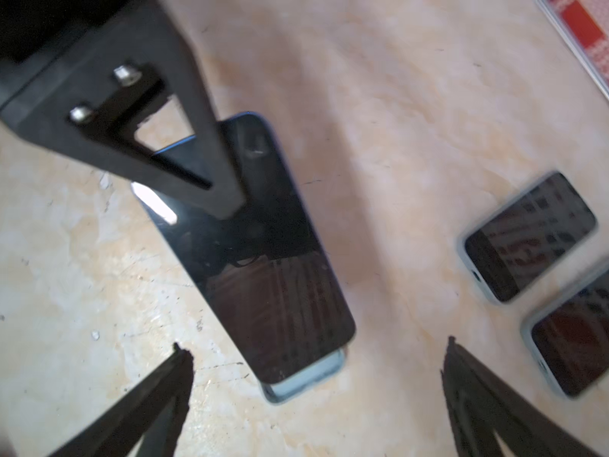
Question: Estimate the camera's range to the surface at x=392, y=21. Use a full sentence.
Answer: Measured from the camera, the surface at x=392, y=21 is 0.291 m away.

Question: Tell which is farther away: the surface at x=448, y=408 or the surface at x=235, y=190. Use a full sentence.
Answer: When the surface at x=448, y=408 and the surface at x=235, y=190 are compared by camera distance, the farther is the surface at x=235, y=190.

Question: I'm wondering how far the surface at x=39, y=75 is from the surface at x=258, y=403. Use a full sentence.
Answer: The actual distance between the surface at x=258, y=403 and the surface at x=39, y=75 is close to 0.230 m.

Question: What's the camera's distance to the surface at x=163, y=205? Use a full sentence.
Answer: The depth of the surface at x=163, y=205 is 0.125 m.

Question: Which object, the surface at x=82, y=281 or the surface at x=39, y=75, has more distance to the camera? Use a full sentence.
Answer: Of the surface at x=82, y=281 and the surface at x=39, y=75, the one with the larger depth is the surface at x=82, y=281.

